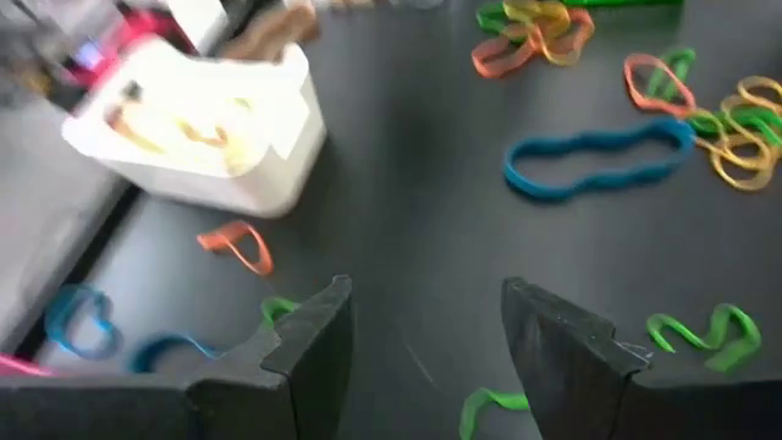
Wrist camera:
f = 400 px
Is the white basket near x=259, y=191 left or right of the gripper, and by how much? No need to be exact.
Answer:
Left 12 cm.
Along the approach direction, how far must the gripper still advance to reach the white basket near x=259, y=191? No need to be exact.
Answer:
Around 22 cm.
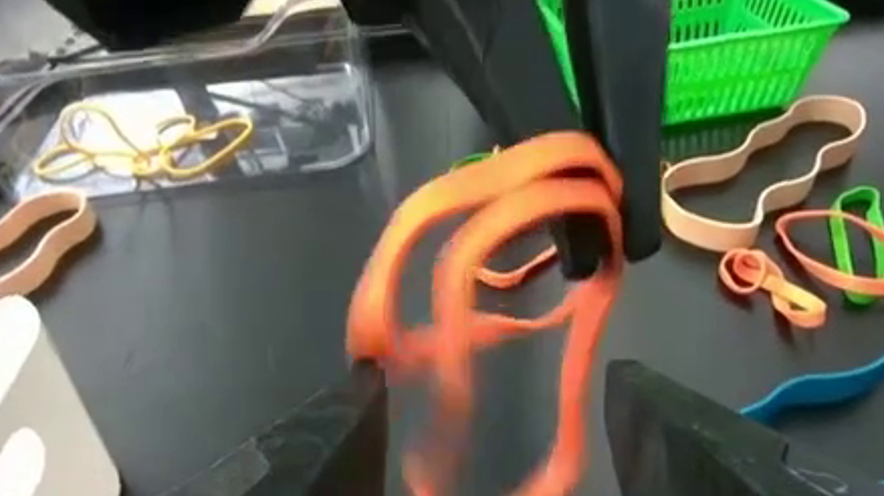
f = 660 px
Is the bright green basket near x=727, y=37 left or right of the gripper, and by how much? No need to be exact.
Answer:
Right 14 cm.
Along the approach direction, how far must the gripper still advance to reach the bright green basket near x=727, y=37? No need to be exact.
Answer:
Around 28 cm.
